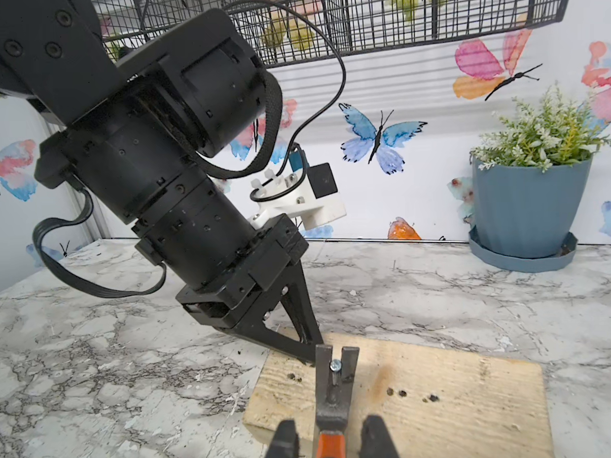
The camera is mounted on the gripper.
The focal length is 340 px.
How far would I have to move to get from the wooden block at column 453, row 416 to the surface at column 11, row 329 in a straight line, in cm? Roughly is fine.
56
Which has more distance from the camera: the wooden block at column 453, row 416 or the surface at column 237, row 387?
surface at column 237, row 387
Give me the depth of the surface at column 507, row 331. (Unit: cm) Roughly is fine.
34
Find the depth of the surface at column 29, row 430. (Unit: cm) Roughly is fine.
31
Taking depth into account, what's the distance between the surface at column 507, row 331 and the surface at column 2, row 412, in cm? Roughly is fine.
51
